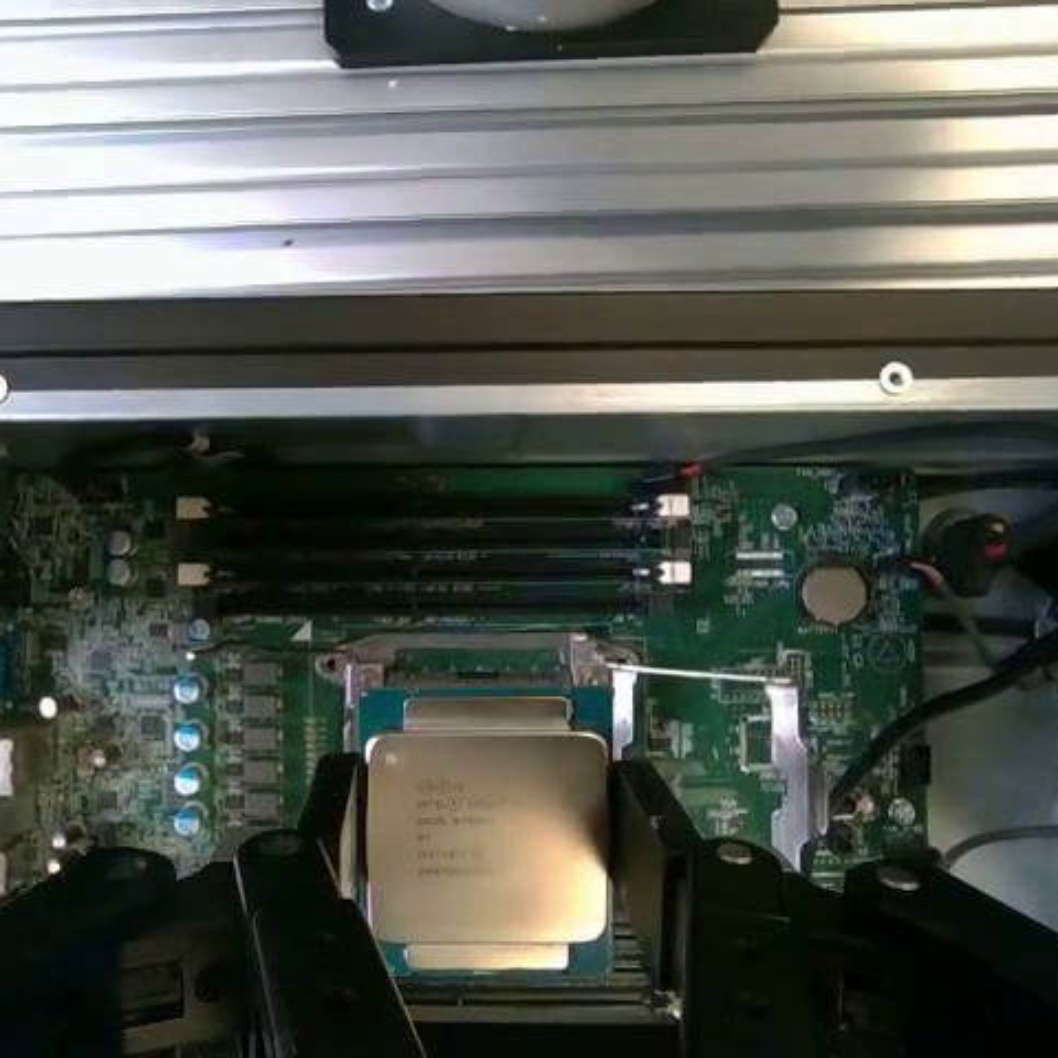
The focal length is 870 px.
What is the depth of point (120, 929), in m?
0.091
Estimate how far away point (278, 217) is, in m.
0.316
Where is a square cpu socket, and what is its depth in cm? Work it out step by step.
Location: (488, 821)
Endpoints: (485, 733), (489, 945)
Span in the image = sqrt((489 - 485)**2 + (945 - 733)**2) = 212 px
Real span ~ 3.3 cm
Depth = focal length * real span / span in the image = 870 * 3.3 / 212 = 13.5 cm
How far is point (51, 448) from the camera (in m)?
0.237
